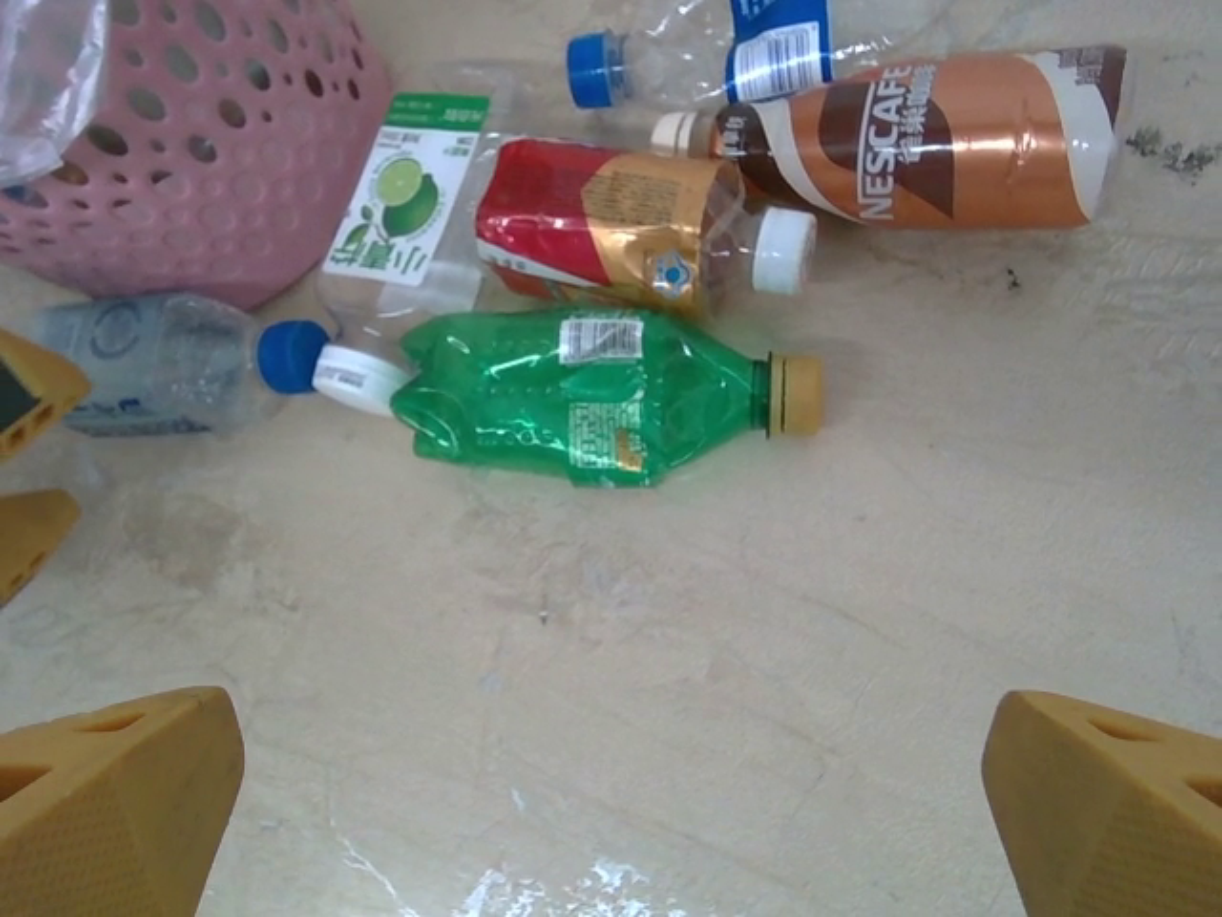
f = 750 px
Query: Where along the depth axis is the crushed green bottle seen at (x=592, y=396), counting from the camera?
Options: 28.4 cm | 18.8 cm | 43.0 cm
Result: 28.4 cm
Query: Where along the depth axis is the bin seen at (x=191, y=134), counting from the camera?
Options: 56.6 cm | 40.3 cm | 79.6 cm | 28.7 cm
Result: 28.7 cm
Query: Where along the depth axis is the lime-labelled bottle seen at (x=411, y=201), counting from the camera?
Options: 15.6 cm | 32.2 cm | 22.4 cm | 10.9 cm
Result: 32.2 cm
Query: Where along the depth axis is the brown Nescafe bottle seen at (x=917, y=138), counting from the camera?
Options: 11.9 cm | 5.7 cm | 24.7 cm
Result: 24.7 cm
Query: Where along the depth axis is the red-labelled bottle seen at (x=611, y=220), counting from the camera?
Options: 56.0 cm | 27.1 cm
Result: 27.1 cm
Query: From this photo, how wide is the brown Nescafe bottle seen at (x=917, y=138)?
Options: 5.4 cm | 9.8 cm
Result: 5.4 cm
